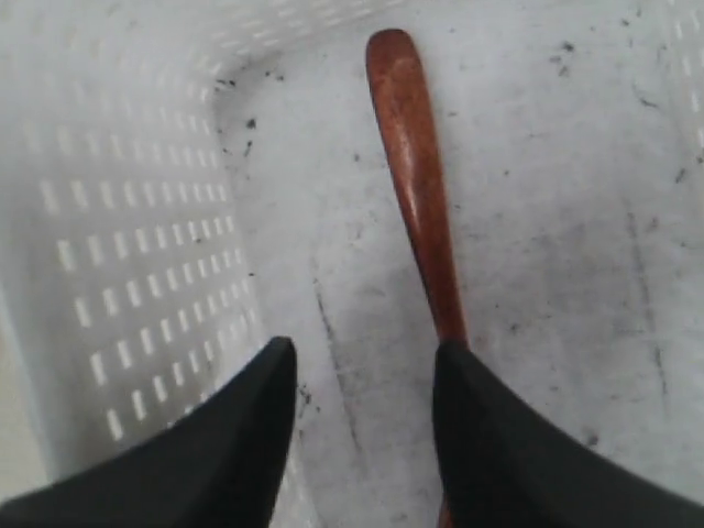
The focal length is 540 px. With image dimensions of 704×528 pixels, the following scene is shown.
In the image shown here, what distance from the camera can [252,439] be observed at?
0.08 meters

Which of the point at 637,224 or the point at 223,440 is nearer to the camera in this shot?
the point at 223,440

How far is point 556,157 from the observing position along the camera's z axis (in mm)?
155

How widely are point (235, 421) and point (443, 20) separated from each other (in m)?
0.12

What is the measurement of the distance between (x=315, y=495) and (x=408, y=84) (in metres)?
0.13

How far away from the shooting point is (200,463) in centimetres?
6.8

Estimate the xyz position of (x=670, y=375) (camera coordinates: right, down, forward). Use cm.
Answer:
(9.4, 3.9, 16.1)

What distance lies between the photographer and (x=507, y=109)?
6.09 inches

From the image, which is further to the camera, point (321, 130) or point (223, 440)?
point (321, 130)

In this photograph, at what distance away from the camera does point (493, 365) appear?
16.4 cm

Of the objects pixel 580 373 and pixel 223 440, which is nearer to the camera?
pixel 223 440

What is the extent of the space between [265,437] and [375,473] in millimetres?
95

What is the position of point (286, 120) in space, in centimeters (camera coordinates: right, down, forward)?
(-1.9, -3.6, 16.0)

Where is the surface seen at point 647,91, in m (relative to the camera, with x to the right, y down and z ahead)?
(0.082, -0.042, 0.151)

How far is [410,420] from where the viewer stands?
0.554ft

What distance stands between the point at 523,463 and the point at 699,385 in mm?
121

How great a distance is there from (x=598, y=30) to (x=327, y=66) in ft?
0.25

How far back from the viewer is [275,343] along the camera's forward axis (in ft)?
0.37

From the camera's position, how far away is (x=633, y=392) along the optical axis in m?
0.16

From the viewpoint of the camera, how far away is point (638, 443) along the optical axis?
0.538ft

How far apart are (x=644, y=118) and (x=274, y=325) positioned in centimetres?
12.2
